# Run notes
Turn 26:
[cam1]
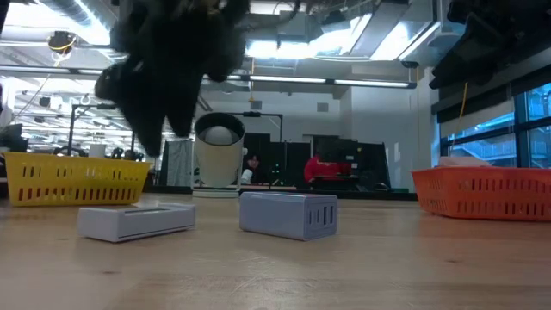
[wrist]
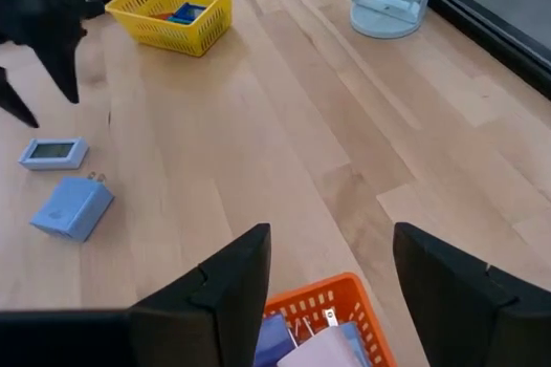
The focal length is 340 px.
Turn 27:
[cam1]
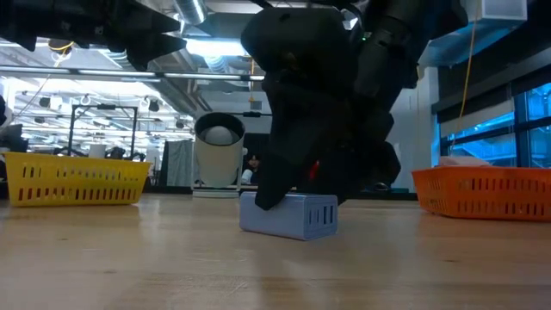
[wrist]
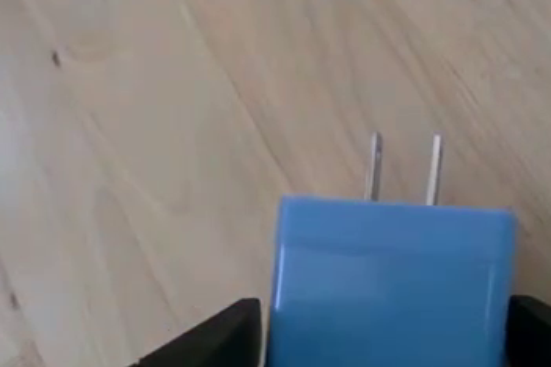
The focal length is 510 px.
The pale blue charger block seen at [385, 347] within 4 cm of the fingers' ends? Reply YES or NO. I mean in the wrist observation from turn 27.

YES

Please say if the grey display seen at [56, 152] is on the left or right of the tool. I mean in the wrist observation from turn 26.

left

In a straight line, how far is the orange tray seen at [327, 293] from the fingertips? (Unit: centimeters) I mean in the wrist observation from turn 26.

approximately 14.2 cm

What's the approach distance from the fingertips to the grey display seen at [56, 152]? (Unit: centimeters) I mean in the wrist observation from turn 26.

approximately 27.3 cm

